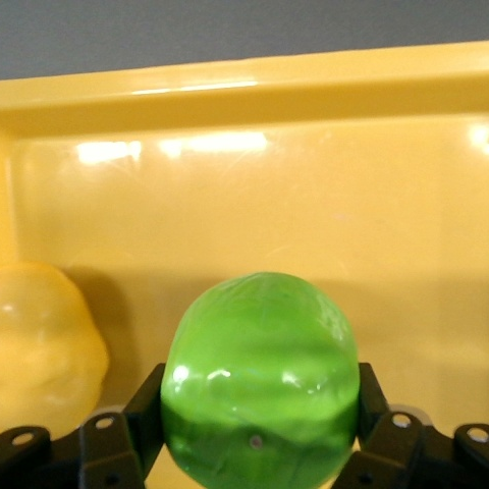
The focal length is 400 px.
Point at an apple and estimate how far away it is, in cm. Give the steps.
Position in the image: (260, 372)
Edge pixels: (162, 380), (360, 380)
Apparent size = 360 − 162 = 198 px
True size ≈ 6.6 cm
Depth = focal length × true size / apparent size = 400 × 6.6 / 198 = 13.3 cm
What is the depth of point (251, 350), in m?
0.132
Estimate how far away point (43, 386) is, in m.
0.184
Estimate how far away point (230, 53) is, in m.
0.208
